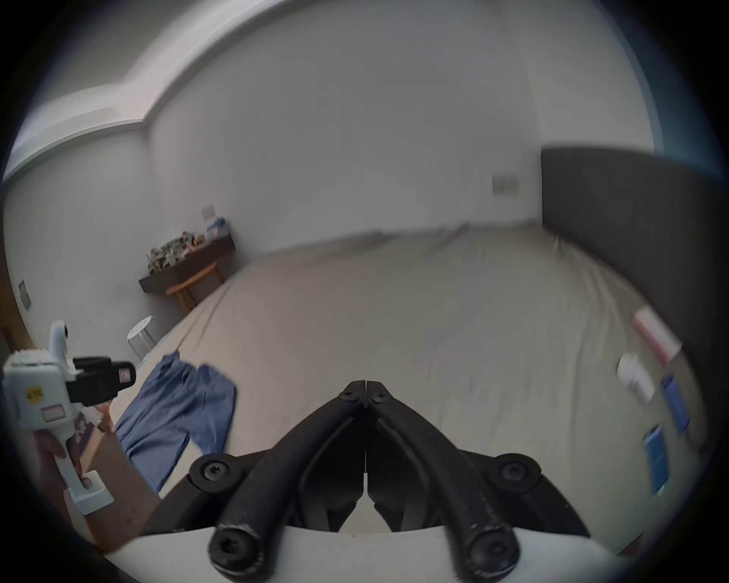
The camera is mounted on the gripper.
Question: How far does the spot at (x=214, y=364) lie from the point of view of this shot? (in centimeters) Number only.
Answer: 52.9

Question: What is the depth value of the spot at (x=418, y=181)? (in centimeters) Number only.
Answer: 112.4

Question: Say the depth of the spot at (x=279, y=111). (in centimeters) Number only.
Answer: 101.7

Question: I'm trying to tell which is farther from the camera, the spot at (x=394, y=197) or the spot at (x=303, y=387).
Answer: spot at (x=394, y=197)

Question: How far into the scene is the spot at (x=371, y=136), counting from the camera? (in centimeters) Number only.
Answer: 103.3

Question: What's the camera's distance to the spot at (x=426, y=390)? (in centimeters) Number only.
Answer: 36.1

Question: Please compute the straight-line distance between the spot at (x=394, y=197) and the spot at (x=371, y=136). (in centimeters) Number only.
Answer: 39.6

